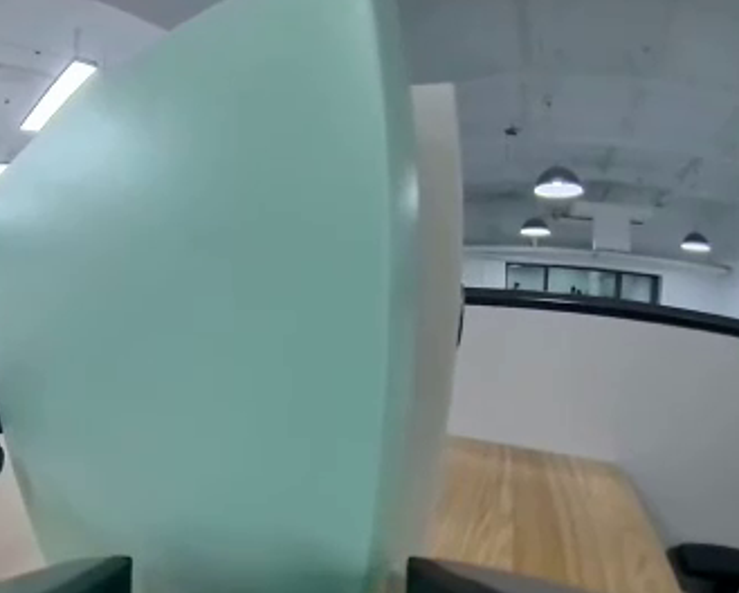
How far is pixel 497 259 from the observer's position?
6.08 m

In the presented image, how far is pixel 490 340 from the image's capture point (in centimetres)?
57.4

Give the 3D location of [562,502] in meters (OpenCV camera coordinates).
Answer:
(0.270, 0.244, 0.387)

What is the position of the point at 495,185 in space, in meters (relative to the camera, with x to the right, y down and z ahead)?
(1.825, -1.618, 5.129)

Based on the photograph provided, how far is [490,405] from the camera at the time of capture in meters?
0.57

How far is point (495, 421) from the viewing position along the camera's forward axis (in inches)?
22.41

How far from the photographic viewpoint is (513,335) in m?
0.56

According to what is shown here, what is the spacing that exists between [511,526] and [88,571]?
418 millimetres

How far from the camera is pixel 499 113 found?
12.250ft

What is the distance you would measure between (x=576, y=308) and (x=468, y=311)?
17.0 centimetres

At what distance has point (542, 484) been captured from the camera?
43.4cm

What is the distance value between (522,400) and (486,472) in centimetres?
14.9

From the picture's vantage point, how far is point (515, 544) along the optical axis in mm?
302

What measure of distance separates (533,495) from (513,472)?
2.34 inches

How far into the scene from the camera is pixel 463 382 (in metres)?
0.59

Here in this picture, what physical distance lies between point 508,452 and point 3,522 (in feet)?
2.44

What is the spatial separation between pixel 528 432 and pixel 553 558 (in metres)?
0.28

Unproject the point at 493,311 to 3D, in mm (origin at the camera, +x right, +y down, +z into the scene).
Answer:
(201, 19, 573)
